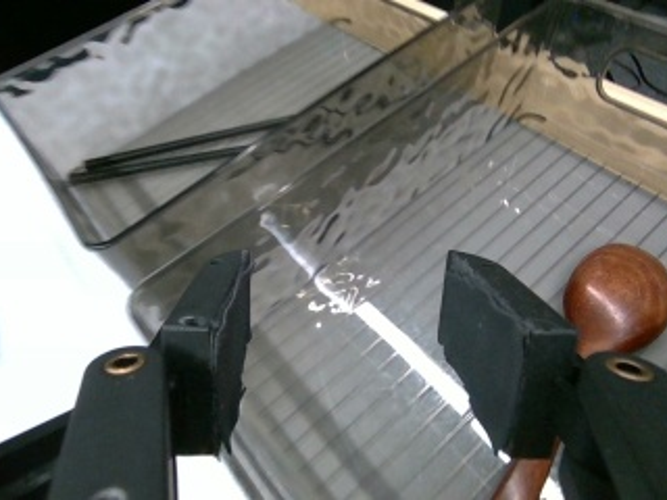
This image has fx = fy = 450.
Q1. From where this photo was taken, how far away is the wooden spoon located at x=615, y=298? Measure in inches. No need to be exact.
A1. 8 inches

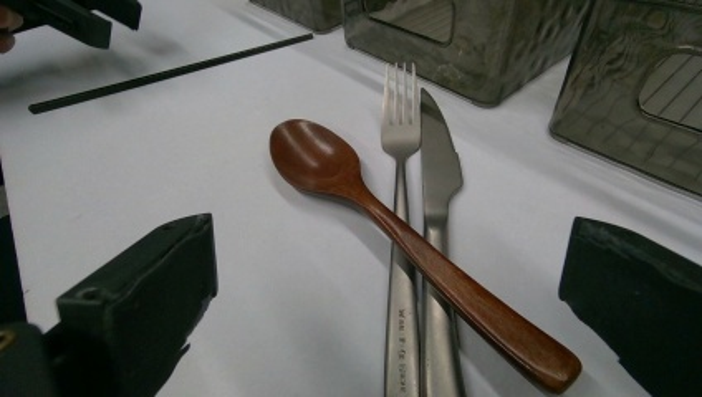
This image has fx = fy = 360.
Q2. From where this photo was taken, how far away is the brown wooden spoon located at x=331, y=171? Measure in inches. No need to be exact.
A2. 7 inches

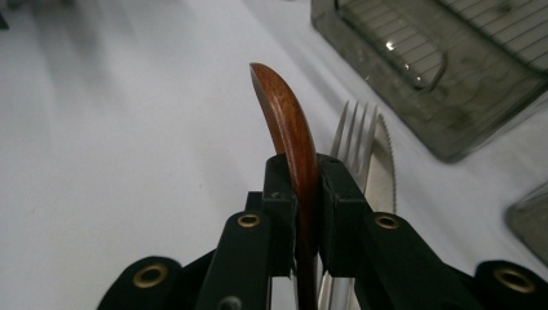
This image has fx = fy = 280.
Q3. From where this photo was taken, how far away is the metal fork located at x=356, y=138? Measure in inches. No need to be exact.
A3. 7 inches

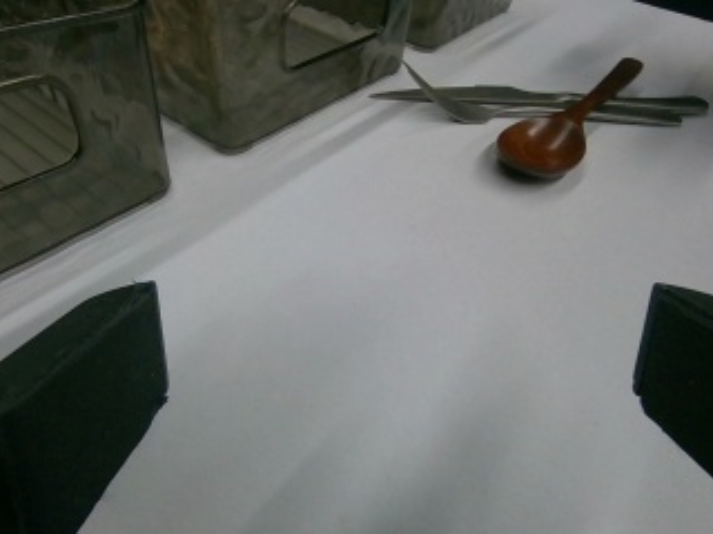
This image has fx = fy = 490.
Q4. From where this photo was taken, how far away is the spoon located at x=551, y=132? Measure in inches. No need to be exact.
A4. 10 inches

